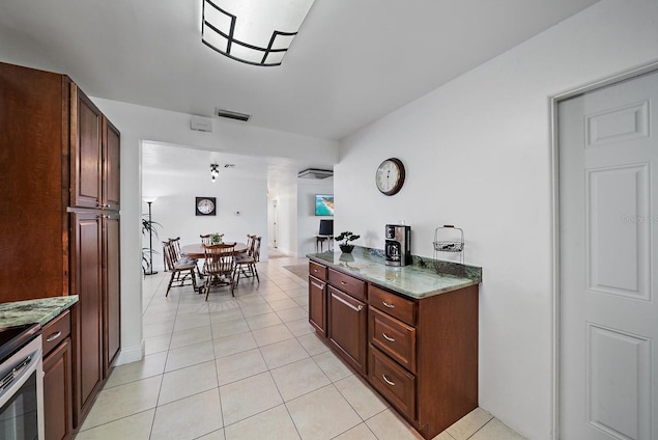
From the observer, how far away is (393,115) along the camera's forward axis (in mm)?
2529

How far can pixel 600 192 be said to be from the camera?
130 cm

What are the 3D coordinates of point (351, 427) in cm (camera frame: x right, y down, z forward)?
(15, 135, 159)

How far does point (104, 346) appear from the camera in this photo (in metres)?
1.89

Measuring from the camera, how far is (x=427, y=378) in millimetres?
1502

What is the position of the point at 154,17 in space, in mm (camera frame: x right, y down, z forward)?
(-937, -1092, 1310)

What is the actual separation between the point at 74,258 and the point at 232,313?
2.30 metres

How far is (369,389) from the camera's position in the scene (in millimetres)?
1934

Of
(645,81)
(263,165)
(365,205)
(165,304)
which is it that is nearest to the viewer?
(645,81)

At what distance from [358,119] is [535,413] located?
2.79 metres

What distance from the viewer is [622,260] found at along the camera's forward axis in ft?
4.06

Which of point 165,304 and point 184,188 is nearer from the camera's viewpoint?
point 165,304

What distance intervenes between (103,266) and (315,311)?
75.1 inches

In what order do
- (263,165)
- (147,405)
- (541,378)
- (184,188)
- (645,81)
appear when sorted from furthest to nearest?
(184,188) > (263,165) > (147,405) > (541,378) > (645,81)

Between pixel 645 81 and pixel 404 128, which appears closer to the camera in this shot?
pixel 645 81

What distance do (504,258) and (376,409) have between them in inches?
54.0

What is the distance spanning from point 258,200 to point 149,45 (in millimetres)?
6124

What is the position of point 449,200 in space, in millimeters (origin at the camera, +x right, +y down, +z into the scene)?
(982, -158, 1982)

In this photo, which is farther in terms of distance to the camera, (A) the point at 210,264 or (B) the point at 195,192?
(B) the point at 195,192

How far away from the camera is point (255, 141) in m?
2.91

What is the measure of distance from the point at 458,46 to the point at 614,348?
1914mm

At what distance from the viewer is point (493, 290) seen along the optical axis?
65.8 inches

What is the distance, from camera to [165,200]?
6.49 m
